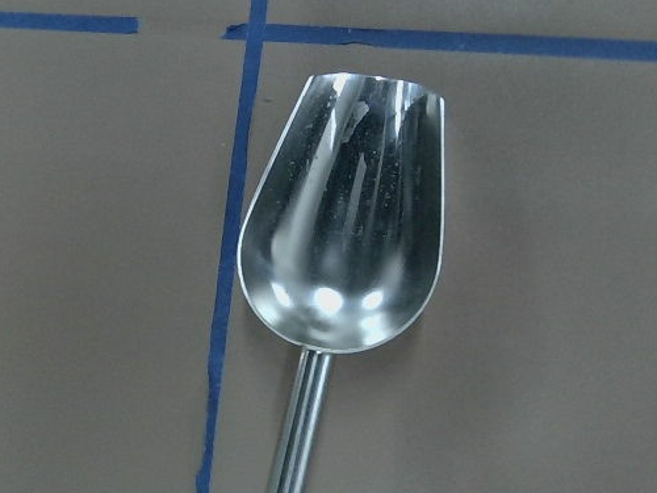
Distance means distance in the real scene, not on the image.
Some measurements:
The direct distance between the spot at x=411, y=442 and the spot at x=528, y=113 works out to 0.184 m.
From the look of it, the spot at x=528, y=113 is 0.321 m from the camera.
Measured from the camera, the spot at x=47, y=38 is 0.364 m away.
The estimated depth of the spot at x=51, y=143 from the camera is 0.363 m.
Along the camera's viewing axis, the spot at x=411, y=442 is 0.328 m out.
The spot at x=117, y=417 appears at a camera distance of 0.355 m.
